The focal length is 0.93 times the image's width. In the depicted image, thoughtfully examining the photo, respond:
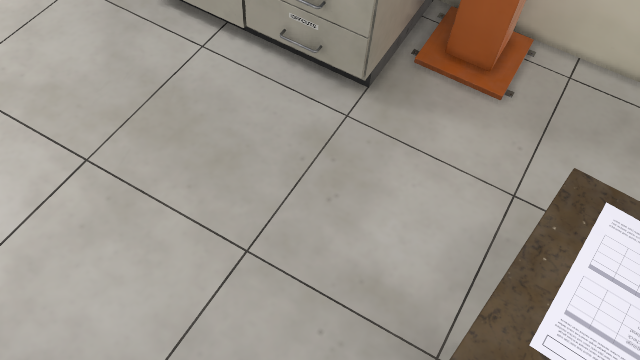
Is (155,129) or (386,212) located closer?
(386,212)

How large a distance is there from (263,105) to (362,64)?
0.363 meters

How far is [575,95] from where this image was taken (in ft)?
7.005

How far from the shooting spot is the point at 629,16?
203.2 centimetres

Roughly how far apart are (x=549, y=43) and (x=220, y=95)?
1250 mm

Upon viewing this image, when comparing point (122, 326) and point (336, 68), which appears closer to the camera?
point (122, 326)

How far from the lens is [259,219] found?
178.2 cm

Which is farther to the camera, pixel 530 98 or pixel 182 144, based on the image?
pixel 530 98

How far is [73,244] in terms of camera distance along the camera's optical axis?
1.703 m

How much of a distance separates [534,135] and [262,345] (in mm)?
1145

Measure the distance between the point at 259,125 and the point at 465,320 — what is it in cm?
89.1

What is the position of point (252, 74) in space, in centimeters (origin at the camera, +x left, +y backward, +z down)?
(23.7, -210.6, -37.1)

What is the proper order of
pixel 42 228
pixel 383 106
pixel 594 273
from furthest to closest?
pixel 383 106 > pixel 42 228 > pixel 594 273

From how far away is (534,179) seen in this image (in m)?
1.919

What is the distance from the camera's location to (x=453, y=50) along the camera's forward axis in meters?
2.151

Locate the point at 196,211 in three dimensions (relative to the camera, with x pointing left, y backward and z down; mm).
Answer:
(368, -1785, 94)

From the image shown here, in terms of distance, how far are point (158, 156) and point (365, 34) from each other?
29.50 inches

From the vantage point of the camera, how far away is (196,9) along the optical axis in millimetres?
2276

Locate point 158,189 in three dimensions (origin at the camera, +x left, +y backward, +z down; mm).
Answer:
(491, -1821, 29)

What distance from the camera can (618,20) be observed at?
2.062 m

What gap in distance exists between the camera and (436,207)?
6.036ft

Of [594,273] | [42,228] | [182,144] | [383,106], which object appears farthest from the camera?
[383,106]

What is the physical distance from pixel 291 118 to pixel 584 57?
113.4 cm
